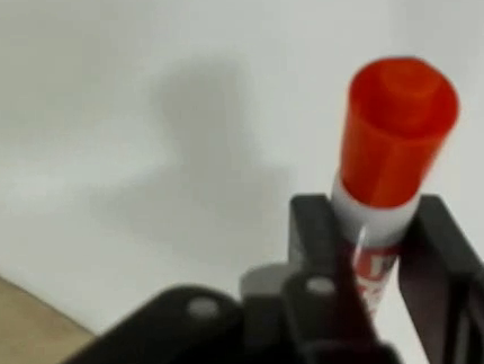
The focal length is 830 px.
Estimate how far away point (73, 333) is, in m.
0.254
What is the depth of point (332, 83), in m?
0.193
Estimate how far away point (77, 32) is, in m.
0.191
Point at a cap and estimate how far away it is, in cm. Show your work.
Location: (401, 91)
Endpoints: (345, 126), (445, 139)
Apparent span = √((445 − 345)² + (139 − 126)²) = 101 px
Real span ≈ 1.6 cm
Depth = focal length × real span / apparent span = 830 × 1.6 / 101 = 13.1 cm
